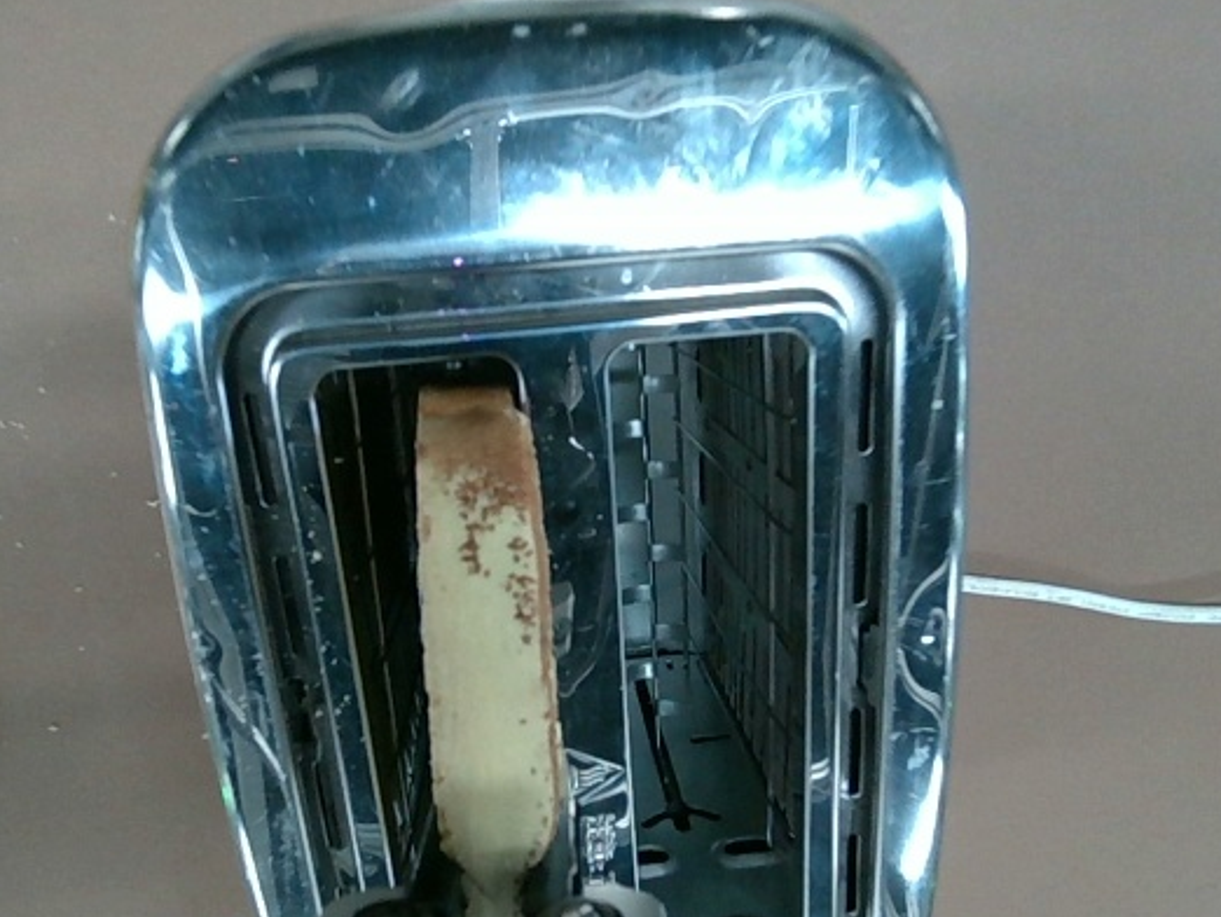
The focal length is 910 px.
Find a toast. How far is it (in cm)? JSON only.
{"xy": [483, 656], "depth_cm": 13.0}
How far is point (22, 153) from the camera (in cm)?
30.8
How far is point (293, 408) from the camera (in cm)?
15.9
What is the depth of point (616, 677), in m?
0.178
